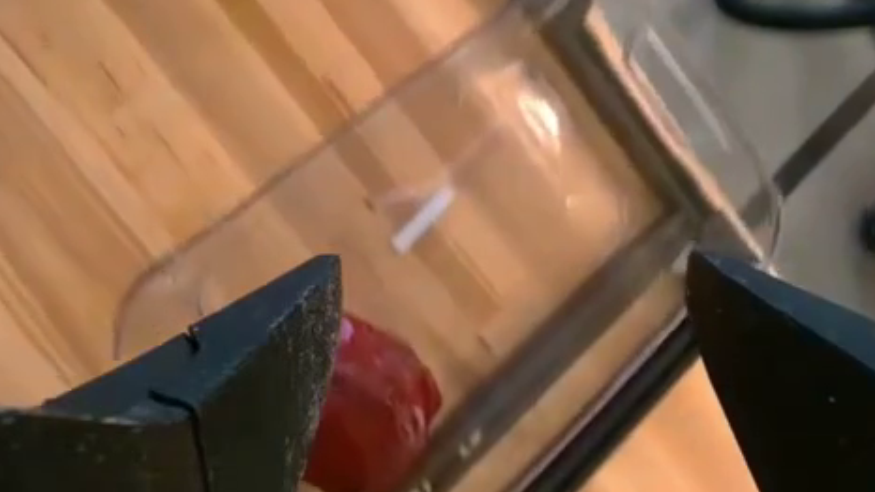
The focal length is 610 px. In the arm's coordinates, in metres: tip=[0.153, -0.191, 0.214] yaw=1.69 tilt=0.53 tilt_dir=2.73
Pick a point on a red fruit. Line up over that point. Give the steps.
Red fruit: at (363, 410)
Where the gripper would land: (356, 247)
Error right in the picture ≈ -0.004 m
Error up in the picture ≈ -0.067 m
Picture right, in the arm's axes = (cos(yaw), sin(yaw)) = (cos(1.69), sin(1.69)) = (-0.119, 0.993)
Picture up, in the arm's axes = (-sin(yaw), cos(yaw)) = (-0.993, -0.119)
Move = error right × picture right + error up × picture up = -0.004 × (-0.119, 0.993) + (-0.067) × (-0.993, -0.119) = (0.067, 0.004) m
Target = tip + move = (0.153, -0.191) + (0.067, 0.004) = (0.220, -0.187) m
Distance to move = √(0.067² + 0.004²) = 0.067 m
Lined up to begin with (within 0.02 m)? 0.067 ≥ 0.02, so no
